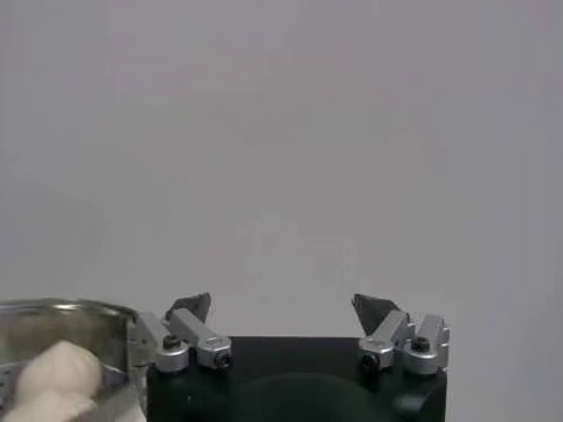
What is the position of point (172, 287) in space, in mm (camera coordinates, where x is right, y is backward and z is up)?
(-178, -604, -124)

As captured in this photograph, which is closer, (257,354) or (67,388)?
(257,354)

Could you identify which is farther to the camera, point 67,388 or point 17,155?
point 17,155

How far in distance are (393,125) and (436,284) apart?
20.1 cm

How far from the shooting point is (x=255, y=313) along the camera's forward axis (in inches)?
21.57

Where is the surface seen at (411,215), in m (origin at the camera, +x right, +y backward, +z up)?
(0.157, -0.464, -0.005)

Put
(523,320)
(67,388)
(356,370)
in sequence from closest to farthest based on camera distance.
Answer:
(356,370) → (67,388) → (523,320)

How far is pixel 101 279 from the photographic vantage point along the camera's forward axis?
0.663m

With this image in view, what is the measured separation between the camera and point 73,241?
0.688 m

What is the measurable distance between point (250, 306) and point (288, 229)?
0.424 ft

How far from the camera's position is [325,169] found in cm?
50.5

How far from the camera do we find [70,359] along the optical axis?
1.200 ft

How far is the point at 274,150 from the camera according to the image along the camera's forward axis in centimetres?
53.4

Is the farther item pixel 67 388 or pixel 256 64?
pixel 256 64

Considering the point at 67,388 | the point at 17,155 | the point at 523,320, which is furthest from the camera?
the point at 17,155

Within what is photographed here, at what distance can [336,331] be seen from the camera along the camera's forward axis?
0.505m

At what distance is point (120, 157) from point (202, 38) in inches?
9.59

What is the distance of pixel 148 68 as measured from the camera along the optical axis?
0.622 m

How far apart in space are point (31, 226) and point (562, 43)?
0.892 meters

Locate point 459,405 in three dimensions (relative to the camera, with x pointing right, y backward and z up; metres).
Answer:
(0.212, -0.453, -0.232)

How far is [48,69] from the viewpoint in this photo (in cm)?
71.0

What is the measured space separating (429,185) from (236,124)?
11.10 inches

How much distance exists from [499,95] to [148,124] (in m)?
0.506
